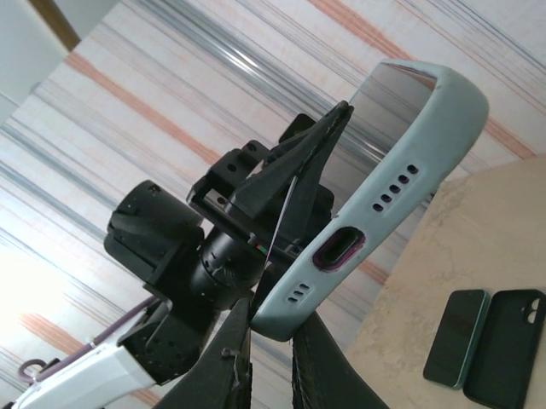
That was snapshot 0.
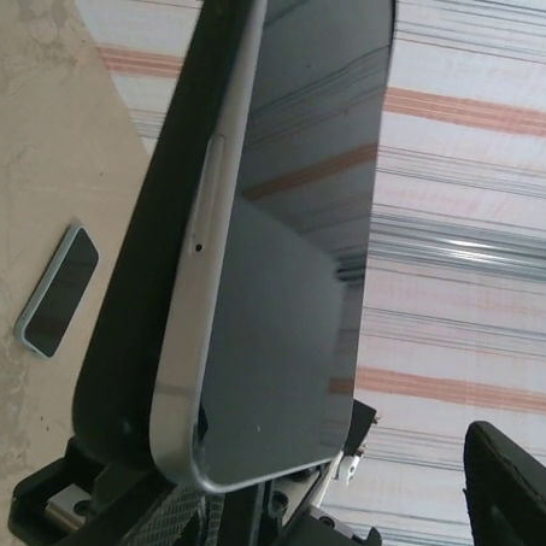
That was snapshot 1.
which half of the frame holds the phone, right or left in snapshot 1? left
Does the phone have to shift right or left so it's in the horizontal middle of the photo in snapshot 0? left
